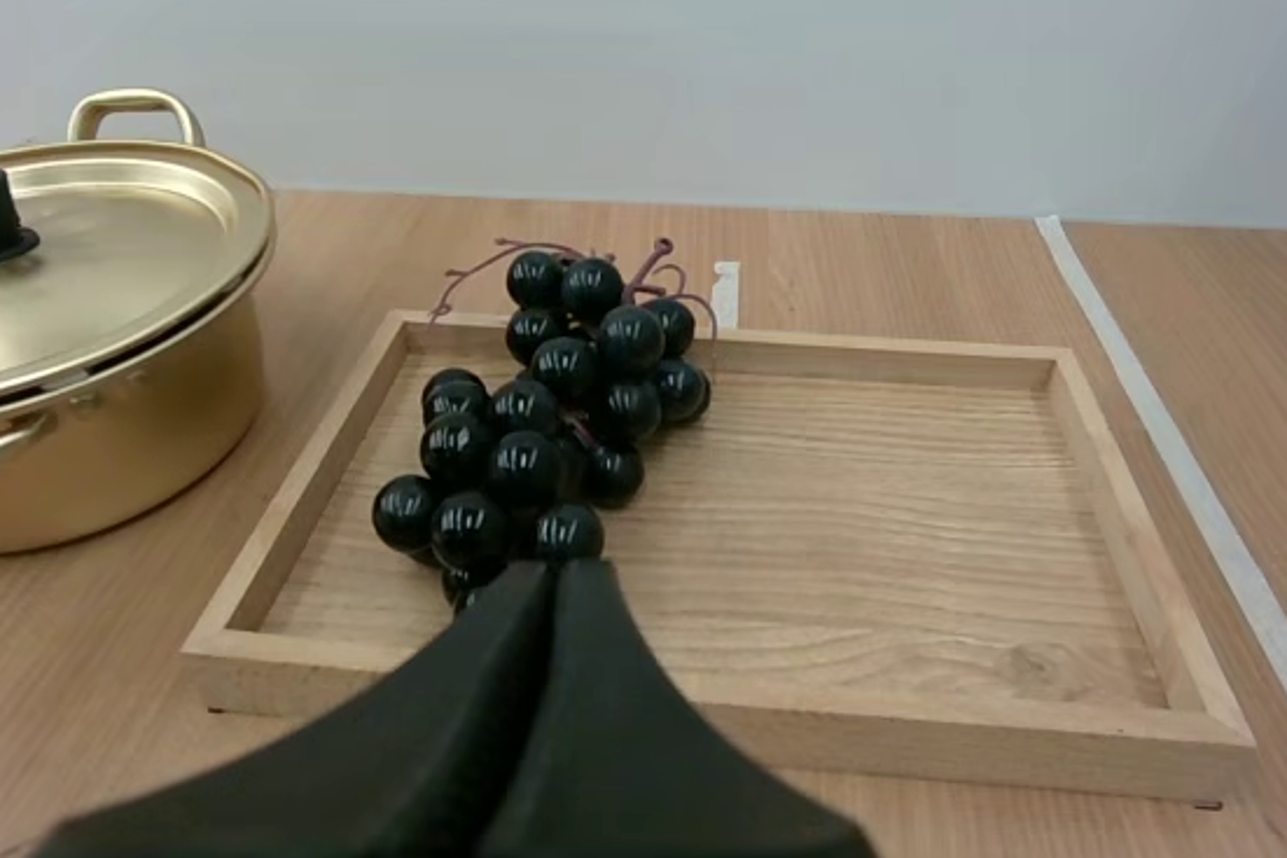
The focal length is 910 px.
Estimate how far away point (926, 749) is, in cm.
21.9
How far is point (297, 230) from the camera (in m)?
0.46
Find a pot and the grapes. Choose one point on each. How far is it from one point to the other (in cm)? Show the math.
Pot: at (75, 363), depth ≈ 24.0 cm
Grapes: at (538, 421), depth ≈ 25.3 cm
Difference across the image ≈ 12.3 cm
Depth difference = 25.3 - 24.0 = 1.3 cm
Distance = √(difference across the image² + depth difference²) = √(12.3² + 1.3²) = 12.4 cm
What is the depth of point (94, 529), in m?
0.28
